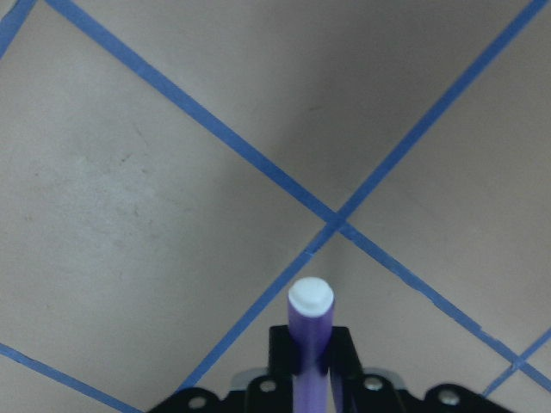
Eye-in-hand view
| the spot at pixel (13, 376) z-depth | 0.32 meters |
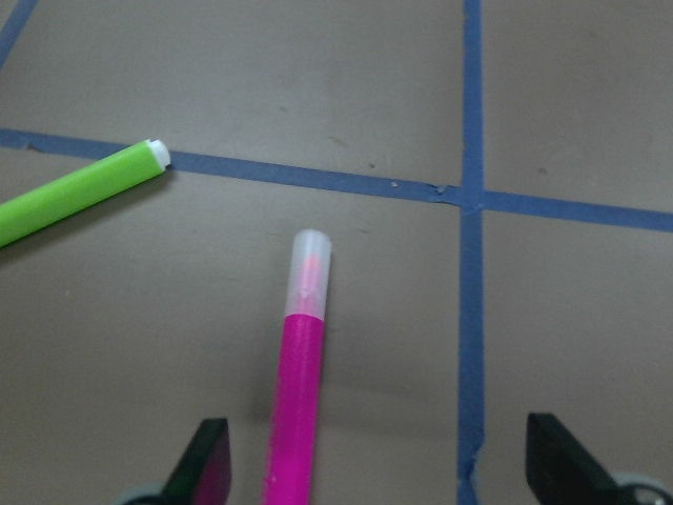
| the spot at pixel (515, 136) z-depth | 0.24 meters |
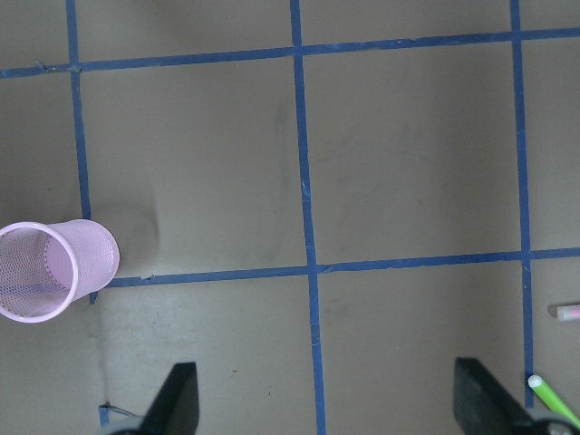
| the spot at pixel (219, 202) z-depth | 0.47 meters |
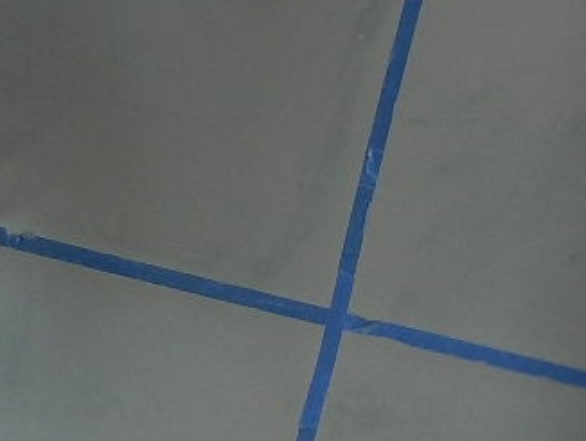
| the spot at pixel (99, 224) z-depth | 0.46 meters |
